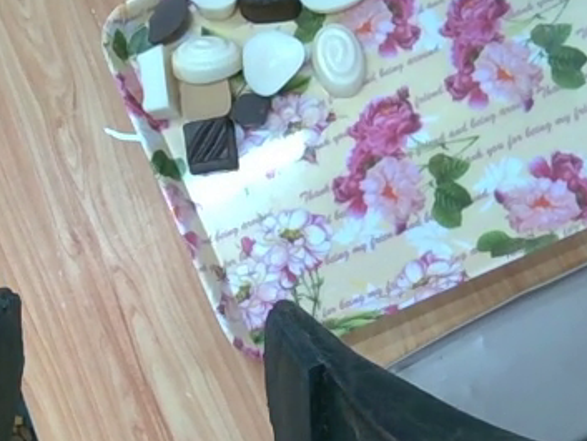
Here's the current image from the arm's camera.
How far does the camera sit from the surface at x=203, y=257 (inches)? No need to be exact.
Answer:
14 inches
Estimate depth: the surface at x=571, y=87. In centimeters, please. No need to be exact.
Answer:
37 centimeters
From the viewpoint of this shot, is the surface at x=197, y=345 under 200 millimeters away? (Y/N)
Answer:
N
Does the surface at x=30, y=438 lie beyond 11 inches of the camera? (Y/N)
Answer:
Y
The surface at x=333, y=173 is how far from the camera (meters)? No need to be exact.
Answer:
0.37 meters
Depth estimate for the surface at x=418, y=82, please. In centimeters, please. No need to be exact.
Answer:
38 centimeters
